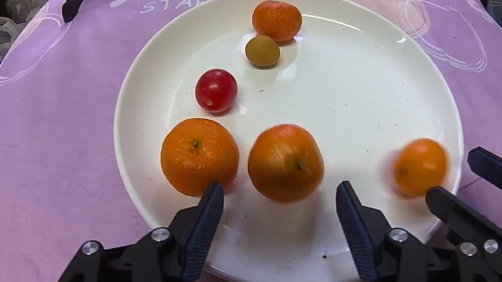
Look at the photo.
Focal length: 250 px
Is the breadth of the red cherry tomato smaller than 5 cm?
Yes.

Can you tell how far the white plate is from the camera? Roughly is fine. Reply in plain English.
About 20 cm from the camera.

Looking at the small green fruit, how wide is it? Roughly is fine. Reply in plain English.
3 cm or so.

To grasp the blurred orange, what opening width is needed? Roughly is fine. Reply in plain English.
4 cm wide.

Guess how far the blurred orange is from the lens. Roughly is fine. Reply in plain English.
Estimated at 12 cm.

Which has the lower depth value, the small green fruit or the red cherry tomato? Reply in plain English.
The red cherry tomato, by the look of it.

